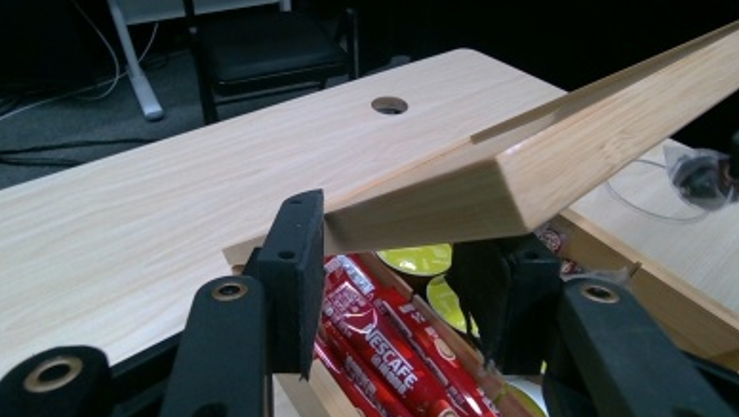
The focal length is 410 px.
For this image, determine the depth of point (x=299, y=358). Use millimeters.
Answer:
78mm.
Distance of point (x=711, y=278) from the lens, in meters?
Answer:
0.368m.
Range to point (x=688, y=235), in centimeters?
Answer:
40.7cm.
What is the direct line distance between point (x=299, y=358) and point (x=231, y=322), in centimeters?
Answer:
2.1cm.
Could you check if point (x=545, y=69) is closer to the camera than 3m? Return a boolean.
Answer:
True
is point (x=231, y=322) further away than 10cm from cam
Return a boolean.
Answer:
False
